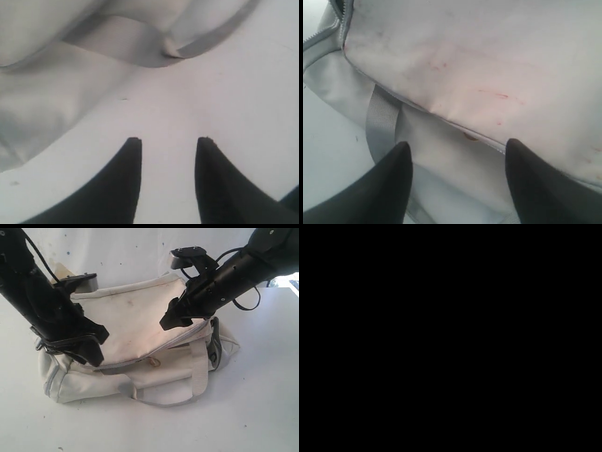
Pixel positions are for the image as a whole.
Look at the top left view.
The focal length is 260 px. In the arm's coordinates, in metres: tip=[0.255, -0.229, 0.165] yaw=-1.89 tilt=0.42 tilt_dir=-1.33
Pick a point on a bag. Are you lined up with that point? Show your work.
Bag: at (45, 95)
Where the gripper would land: (114, 95)
Offset right in the picture ≈ -0.058 m
Offset up in the picture ≈ 0.011 m
Picture right, in the arm's axes = (cos(yaw), sin(yaw)) = (cos(-1.89), sin(-1.89)) = (-0.314, -0.949)
Picture up, in the arm's axes = (-sin(yaw), cos(yaw)) = (0.949, -0.314)
Move = offset right × picture right + offset up × picture up = -0.058 × (-0.314, -0.949) + 0.011 × (0.949, -0.314) = (0.029, 0.052) m
Goal = tip + move = (0.255, -0.229) + (0.029, 0.052) = (0.284, -0.177) m
Distance to move = √(0.029² + 0.052²) = 0.060 m
Lined up (within 0.02 m)? 0.060 ≥ 0.02, so no
